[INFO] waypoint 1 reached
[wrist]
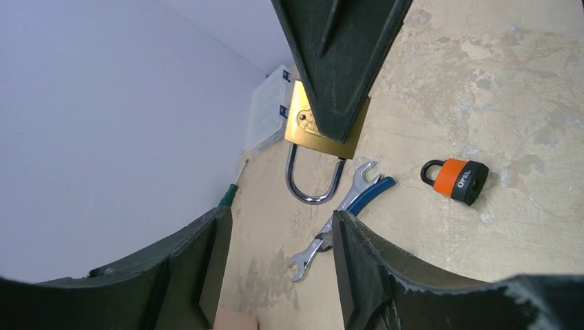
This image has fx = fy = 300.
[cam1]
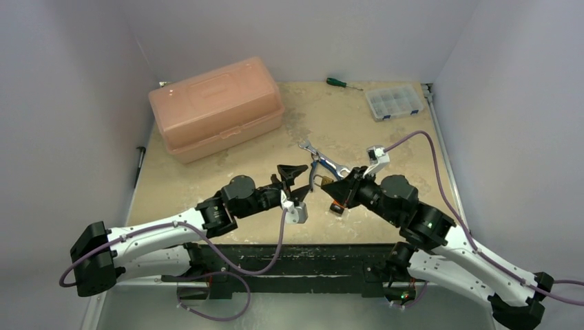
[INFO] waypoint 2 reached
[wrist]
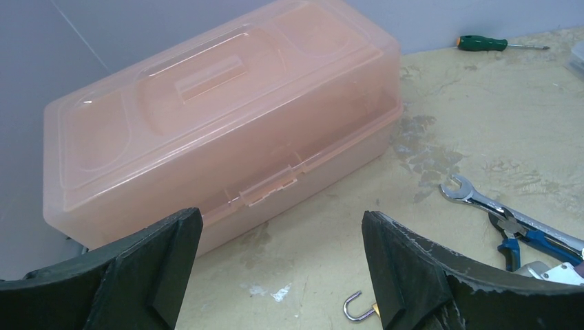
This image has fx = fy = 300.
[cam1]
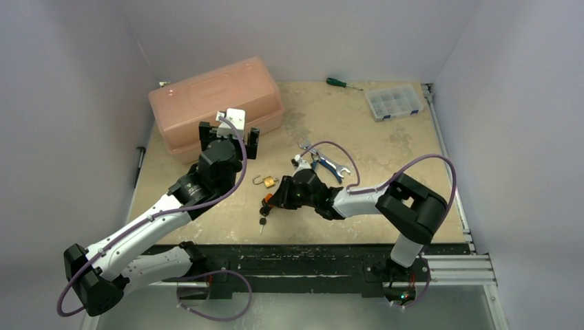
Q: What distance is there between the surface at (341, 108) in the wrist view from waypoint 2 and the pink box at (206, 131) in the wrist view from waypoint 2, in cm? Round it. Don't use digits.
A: fifteen centimetres
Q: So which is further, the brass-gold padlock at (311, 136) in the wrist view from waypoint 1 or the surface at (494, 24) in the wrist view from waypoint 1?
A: the surface at (494, 24) in the wrist view from waypoint 1
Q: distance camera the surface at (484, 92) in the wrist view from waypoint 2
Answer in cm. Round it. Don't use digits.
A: fifty-three centimetres
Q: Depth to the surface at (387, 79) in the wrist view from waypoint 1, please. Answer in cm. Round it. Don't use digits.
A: forty-nine centimetres
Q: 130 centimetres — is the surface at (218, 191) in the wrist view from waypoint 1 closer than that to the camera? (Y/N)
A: Y
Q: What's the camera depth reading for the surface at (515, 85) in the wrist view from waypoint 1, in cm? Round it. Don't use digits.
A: thirty-three centimetres
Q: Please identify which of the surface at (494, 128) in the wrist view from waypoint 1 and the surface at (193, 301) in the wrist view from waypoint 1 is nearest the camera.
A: the surface at (193, 301) in the wrist view from waypoint 1
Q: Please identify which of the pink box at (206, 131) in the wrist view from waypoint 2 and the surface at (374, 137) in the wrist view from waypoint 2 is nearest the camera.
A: the pink box at (206, 131) in the wrist view from waypoint 2
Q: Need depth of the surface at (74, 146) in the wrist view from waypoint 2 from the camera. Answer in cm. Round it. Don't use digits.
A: thirty-one centimetres
